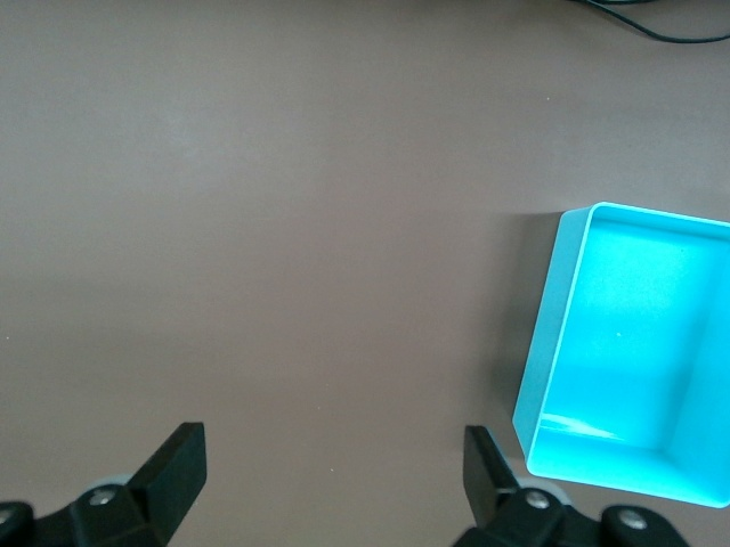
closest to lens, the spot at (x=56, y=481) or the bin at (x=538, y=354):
bin at (x=538, y=354)
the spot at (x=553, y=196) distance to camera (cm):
56.1
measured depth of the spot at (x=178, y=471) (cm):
12.8
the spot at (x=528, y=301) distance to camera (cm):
58.3
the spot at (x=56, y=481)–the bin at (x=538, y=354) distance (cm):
71.5
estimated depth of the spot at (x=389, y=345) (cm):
60.0
